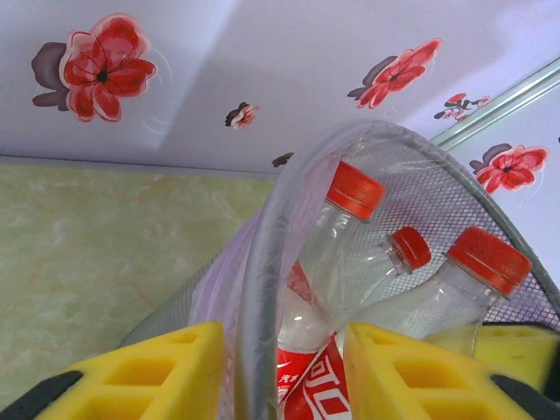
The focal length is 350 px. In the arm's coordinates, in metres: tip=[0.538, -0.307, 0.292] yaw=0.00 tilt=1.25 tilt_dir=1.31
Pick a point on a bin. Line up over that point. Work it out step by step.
Bin: pixel (254, 289)
Where the gripper would land: (76, 410)
Gap right in the picture ≈ -0.016 m (measured parallel to the ground, though from here the point appears right of the landing spot)
Gap up in the picture ≈ 0.001 m
Picture right, in the arm's axes = (cos(yaw), sin(yaw)) = (cos(0.00), sin(0.00)) = (1.000, 0.000)
Picture up, in the arm's axes = (-sin(yaw), cos(yaw)) = (0.000, 1.000)
Move = gap right × picture right + gap up × picture up = -0.016 × (1.000, 0.000) + 0.001 × (0.000, 1.000) = (-0.016, 0.001) m
New position = tip + move = (0.538, -0.307) + (-0.016, 0.001) = (0.522, -0.306) m
Length of the move = √((-0.016)² + 0.001²) = 0.016 m
Lined up to begin with (within 0.02 m)? 0.016 < 0.02, so yes
